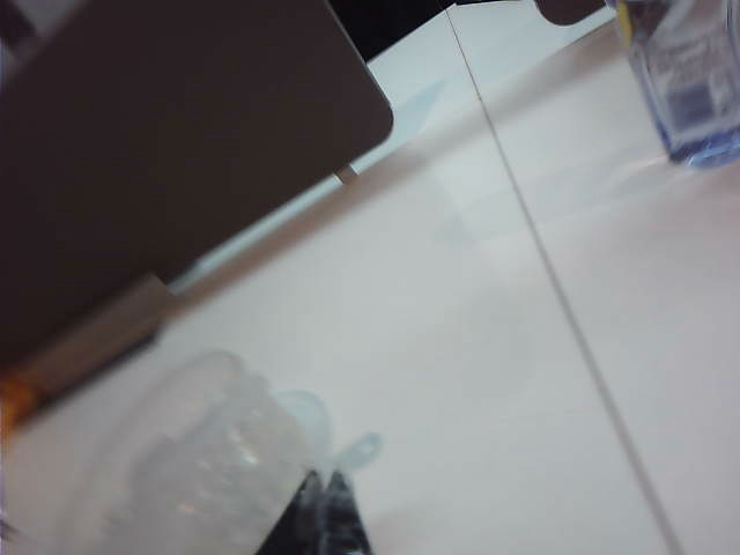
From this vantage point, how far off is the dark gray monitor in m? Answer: 0.681 m.
